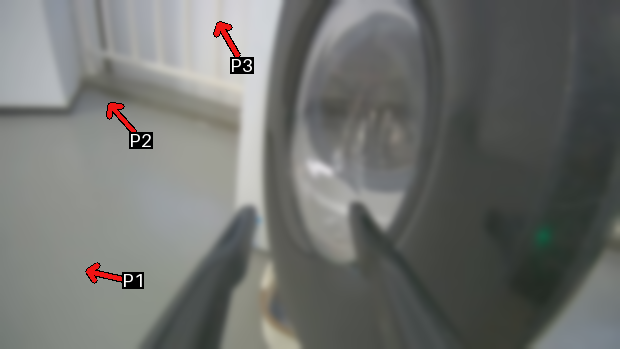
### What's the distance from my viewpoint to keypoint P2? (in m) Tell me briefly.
1.29 m or so.

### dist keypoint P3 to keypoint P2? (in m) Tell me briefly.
Around 0.76 m, point to point.

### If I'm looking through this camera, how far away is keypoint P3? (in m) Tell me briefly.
1.19 m.

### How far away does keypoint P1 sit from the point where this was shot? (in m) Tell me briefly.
It's roughly 0.51 m from the lens.

